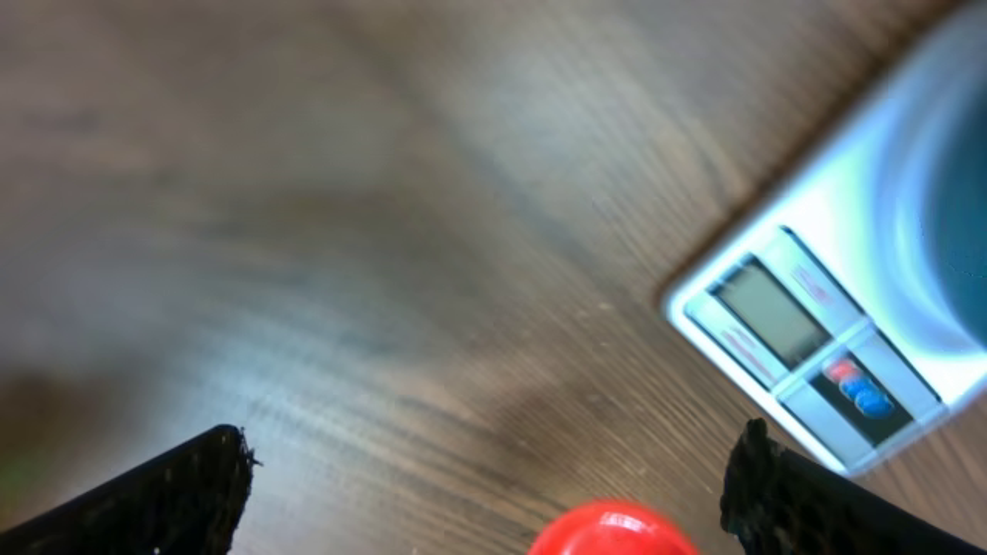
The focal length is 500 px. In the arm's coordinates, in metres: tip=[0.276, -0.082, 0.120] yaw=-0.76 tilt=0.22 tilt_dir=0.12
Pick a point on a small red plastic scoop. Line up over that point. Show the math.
Small red plastic scoop: at (608, 526)
Spot straight below the gripper: (451, 271)
Gap right in the image ≈ 0.046 m
Gap up in the image ≈ -0.066 m
Image right, in the arm's axes = (cos(yaw), sin(yaw)) = (cos(-0.76), sin(-0.76)) = (0.725, -0.689)
Image up, in the arm's axes = (-sin(yaw), cos(yaw)) = (0.689, 0.725)
Move = gap right × image right + gap up × image up = 0.046 × (0.725, -0.689) + (-0.066) × (0.689, 0.725) = (-0.012, -0.080) m
Goal = tip + move = (0.276, -0.082) + (-0.012, -0.080) = (0.264, -0.162) m
Length of the move = √((-0.012)² + (-0.080)²) = 0.081 m
Already lined up (within 0.02 m)? 0.081 ≥ 0.02, so no
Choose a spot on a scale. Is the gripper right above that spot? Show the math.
Scale: at (830, 302)
Spot straight below the gripper: (451, 271)
Gap right in the image ≈ 0.167 m
Gap up in the image ≈ -0.013 m
Image right, in the arm's axes = (cos(yaw), sin(yaw)) = (cos(-0.76), sin(-0.76)) = (0.725, -0.689)
Image up, in the arm's axes = (-sin(yaw), cos(yaw)) = (0.689, 0.725)
Move = gap right × image right + gap up × image up = 0.167 × (0.725, -0.689) + (-0.013) × (0.689, 0.725) = (0.112, -0.124) m
Goal = tip + move = (0.276, -0.082) + (0.112, -0.124) = (0.388, -0.206) m
Length of the move = √(0.112² + (-0.124)²) = 0.167 m
Lined up (within 0.02 m)? 0.167 ≥ 0.02, so no
